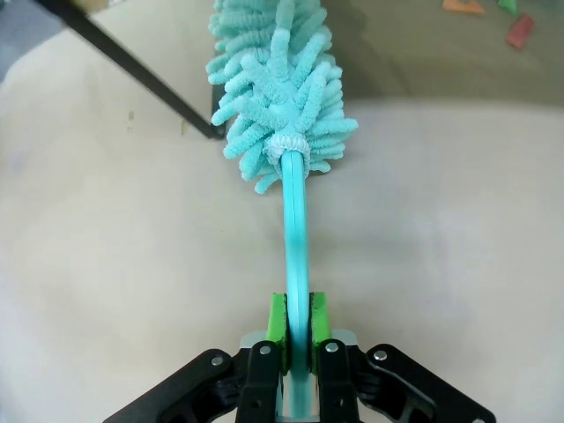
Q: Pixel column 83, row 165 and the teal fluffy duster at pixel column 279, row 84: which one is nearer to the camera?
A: the teal fluffy duster at pixel column 279, row 84
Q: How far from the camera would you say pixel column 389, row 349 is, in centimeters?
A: 10.0 cm
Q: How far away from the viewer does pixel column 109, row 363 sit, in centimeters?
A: 24.2 cm
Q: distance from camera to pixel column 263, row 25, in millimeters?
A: 146 mm
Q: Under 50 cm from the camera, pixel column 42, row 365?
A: yes
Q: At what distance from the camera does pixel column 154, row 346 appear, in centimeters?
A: 23.4 cm
